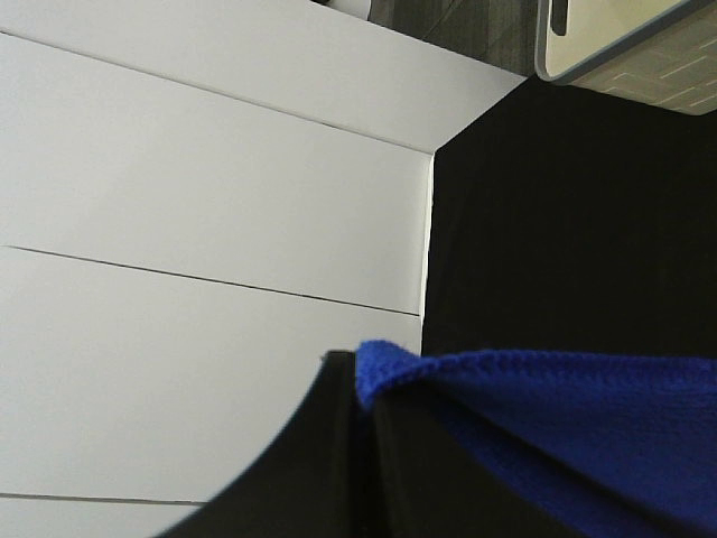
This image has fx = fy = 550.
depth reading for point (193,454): 1007 mm
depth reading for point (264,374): 1094 mm
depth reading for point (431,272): 1242 mm
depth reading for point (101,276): 1021 mm
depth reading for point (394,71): 1401 mm
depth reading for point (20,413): 922 mm
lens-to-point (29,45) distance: 1063 mm
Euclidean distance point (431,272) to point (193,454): 609 mm
